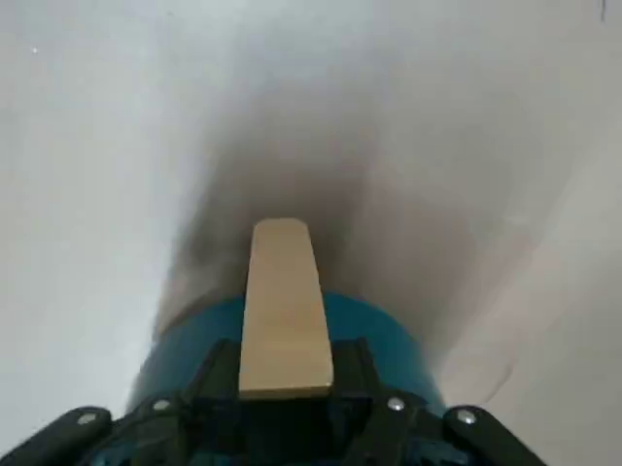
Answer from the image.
| Distance (pixel x=164, y=200, pixel x=414, y=229) (mm) | 169 |
| estimated depth of pixel x=18, y=359 (mm) | 276 |
| pixel x=178, y=183 range from camera (mm) | 232 |
